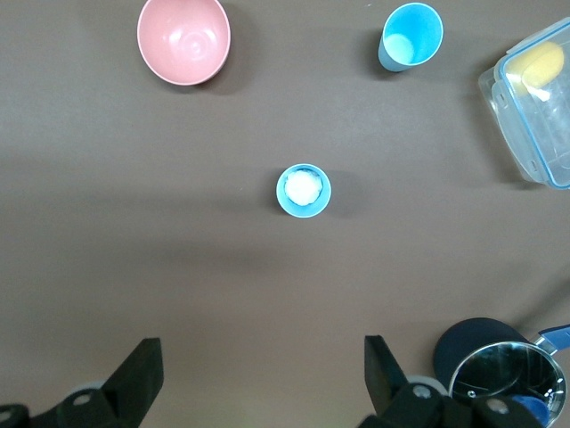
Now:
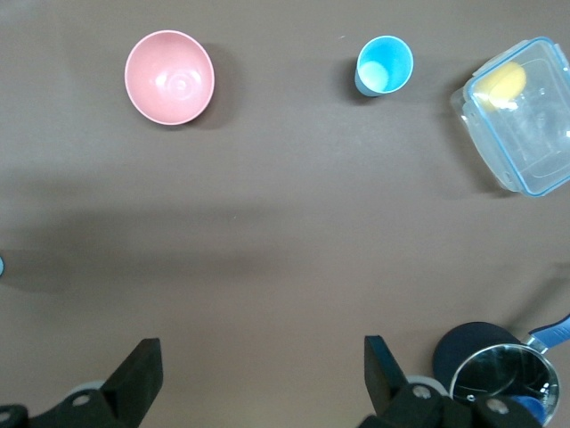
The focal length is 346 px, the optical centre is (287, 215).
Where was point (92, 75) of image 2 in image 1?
[103, 28]
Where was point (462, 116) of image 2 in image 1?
[490, 99]
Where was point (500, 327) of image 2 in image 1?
[507, 325]
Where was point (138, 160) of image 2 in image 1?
[146, 122]
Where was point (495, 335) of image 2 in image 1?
[502, 333]
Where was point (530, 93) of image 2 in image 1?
[567, 76]
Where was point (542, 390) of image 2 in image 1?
[547, 395]
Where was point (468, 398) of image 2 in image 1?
[468, 394]
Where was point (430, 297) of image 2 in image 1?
[437, 288]
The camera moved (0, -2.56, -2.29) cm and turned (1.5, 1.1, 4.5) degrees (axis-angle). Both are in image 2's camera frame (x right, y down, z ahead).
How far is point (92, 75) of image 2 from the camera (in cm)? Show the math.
Match in image 1: (103, 28)
Lens distortion: small
Without the rotation = (103, 28) rotated by (-1.5, -1.1, -4.5) degrees = (83, 53)
Parallax in y = 53 - 75 = -22 px
Pixels from centre = 53 - 215 = -162 px
Depth = (focal length × move down - pixels from centre × move ahead) / parallax = (346 × (-2.56) - (-162) × (-2.29)) / (-22) = (-885.76 - 370.98) / (-22) = -1256.74 / (-22) = 57.1 cm
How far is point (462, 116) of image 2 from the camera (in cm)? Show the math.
Match in image 1: (490, 99)
Lens distortion: small
Without the rotation = (490, 99) rotated by (-1.5, -1.1, -4.5) degrees = (470, 95)
Parallax in y = 95 - 116 = -21 px
Pixels from centre = 95 - 215 = -120 px
Depth = (focal length × move down - pixels from centre × move ahead) / parallax = (346 × (-2.56) - (-120) × (-2.29)) / (-21) = (-885.76 - 274.8) / (-21) = -1160.56 / (-21) = 55.3 cm
